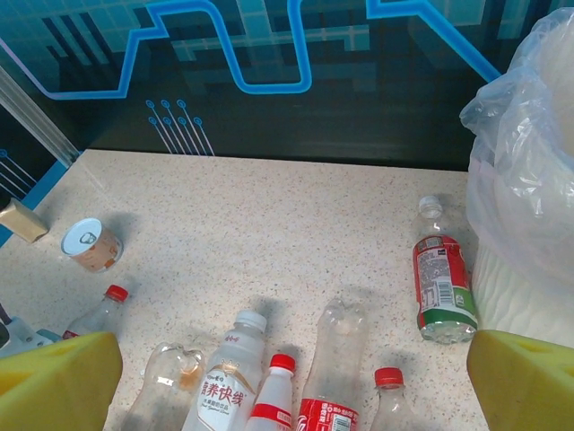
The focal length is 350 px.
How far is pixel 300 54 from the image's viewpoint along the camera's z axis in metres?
0.50

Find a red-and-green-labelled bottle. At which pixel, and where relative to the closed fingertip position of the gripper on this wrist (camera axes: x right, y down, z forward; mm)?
(442, 283), offset (174, 38, 305)

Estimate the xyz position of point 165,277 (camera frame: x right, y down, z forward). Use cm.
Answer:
(-20.1, 9.4, 57.2)

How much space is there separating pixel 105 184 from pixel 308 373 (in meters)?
0.59

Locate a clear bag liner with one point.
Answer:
[525,162]

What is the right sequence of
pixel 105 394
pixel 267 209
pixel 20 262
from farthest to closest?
1. pixel 20 262
2. pixel 267 209
3. pixel 105 394

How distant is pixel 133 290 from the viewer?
0.57 meters

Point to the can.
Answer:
[91,244]

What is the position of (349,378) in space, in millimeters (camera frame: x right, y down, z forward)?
(69, 180, 396)

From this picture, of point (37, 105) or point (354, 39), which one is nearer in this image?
point (354, 39)

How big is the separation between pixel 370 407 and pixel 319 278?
0.580 feet

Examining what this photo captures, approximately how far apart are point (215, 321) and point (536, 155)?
0.43 metres

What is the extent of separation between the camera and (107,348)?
88 mm

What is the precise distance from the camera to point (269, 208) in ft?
2.00

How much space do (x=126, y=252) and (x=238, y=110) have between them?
1.050 feet

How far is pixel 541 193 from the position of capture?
20.2 centimetres

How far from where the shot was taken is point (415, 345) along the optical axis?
42.6 cm

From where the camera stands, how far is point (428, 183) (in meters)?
0.57

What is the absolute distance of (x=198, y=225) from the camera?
62.4cm

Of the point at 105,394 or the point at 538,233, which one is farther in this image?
the point at 538,233
